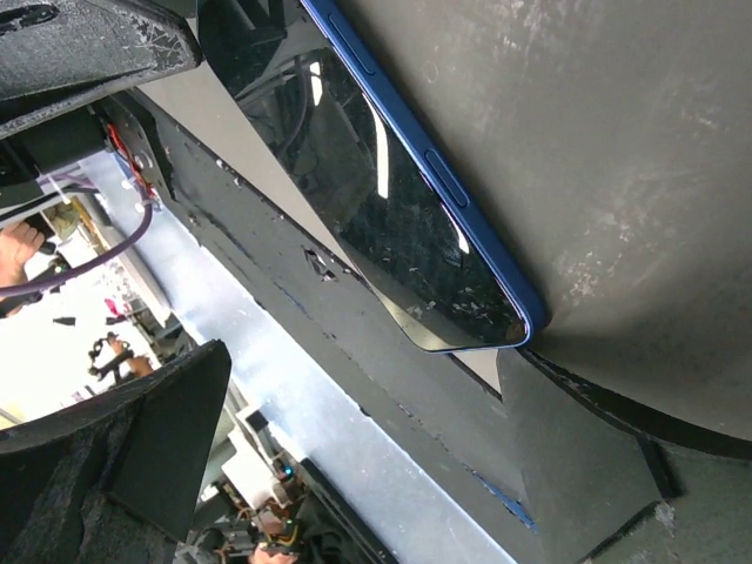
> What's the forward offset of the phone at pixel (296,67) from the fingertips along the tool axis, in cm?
~5.6 centimetres.
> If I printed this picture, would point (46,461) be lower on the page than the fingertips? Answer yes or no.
Yes.
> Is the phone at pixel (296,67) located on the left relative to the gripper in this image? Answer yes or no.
Yes.
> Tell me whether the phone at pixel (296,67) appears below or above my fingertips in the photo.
Above.
